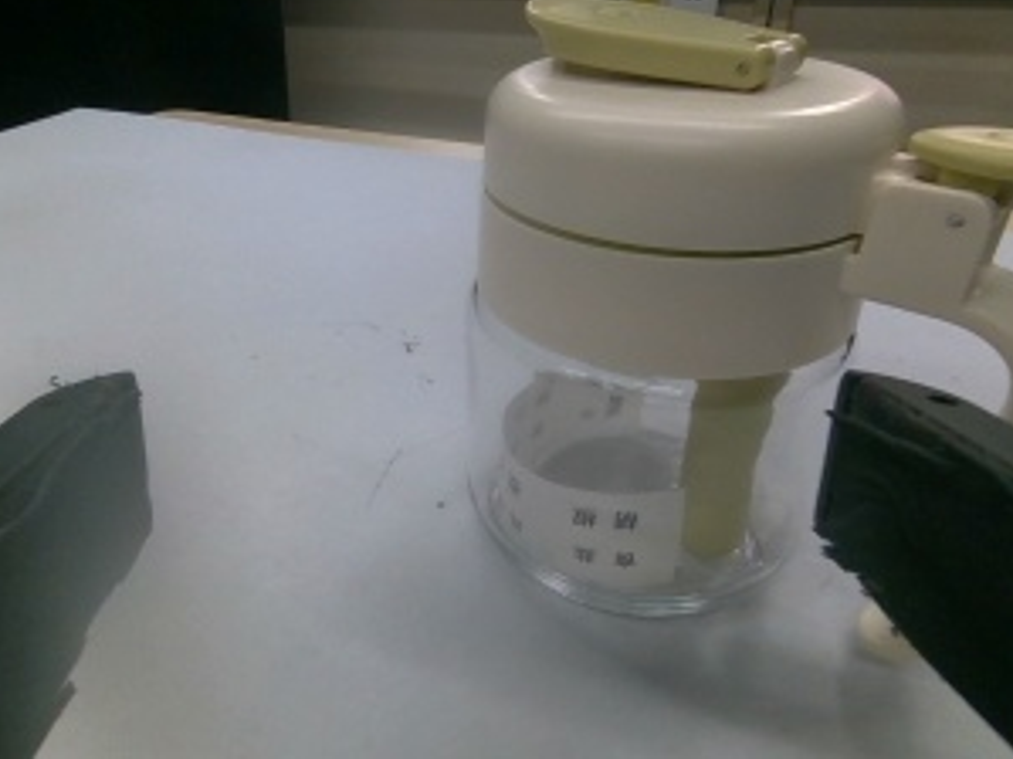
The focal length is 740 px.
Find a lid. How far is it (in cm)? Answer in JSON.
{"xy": [638, 160], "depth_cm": 11.9}
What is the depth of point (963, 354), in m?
0.268
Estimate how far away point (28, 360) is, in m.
0.283
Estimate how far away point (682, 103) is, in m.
0.124
